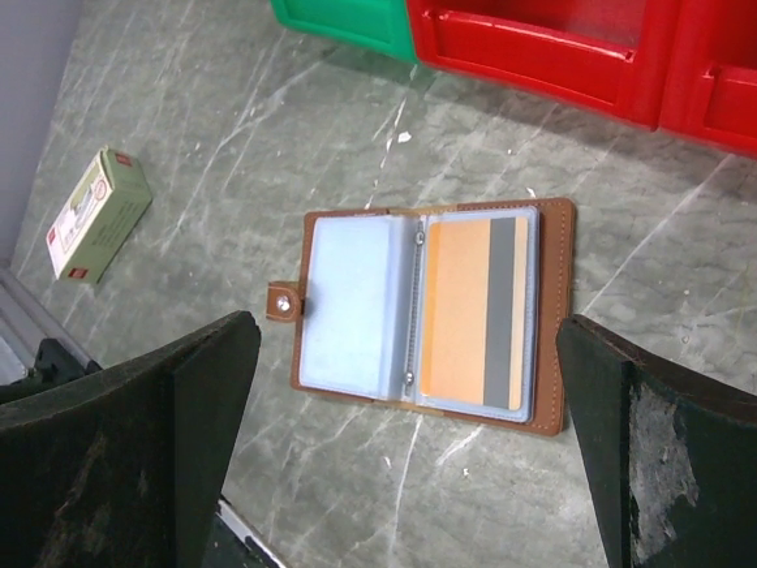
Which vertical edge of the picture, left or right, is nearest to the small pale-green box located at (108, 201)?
left

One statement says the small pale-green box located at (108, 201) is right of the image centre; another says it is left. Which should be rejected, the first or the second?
the first

